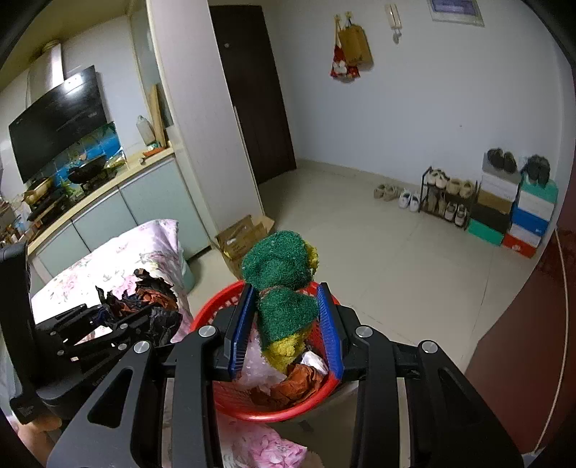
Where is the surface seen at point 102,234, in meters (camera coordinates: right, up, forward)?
(-1.064, 0.008, 0.960)

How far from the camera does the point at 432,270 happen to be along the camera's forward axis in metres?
1.015

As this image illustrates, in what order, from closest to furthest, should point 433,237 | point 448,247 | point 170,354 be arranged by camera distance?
point 170,354 < point 448,247 < point 433,237

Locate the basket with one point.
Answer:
(216,392)

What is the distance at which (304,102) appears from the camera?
1.921 meters

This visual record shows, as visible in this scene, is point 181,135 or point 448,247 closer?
point 181,135

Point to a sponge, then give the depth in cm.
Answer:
[286, 282], 11.3 cm

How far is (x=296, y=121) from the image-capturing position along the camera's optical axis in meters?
2.166

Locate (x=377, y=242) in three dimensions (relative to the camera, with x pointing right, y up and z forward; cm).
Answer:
(55.9, -3.8, 128.2)

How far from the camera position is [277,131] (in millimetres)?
2190

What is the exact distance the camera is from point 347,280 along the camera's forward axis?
3.640 ft

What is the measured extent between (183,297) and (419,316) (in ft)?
3.174

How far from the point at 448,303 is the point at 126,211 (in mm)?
1786

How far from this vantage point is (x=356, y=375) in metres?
0.062

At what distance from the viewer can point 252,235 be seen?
3.877 ft

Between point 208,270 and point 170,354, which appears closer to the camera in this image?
point 170,354

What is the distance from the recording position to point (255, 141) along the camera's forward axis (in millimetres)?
2081

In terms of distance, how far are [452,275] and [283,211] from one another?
129.7cm

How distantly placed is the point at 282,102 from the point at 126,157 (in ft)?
5.396
